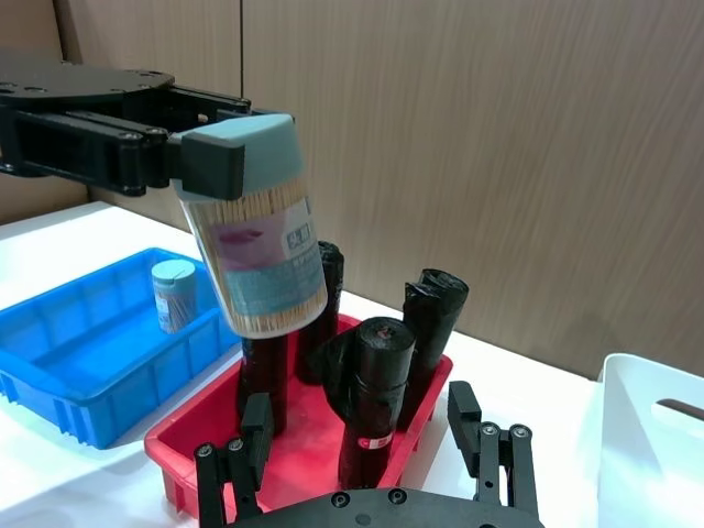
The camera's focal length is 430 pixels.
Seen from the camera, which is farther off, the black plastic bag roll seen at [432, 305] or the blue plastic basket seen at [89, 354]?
blue plastic basket
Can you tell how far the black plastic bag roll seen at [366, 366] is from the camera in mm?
303
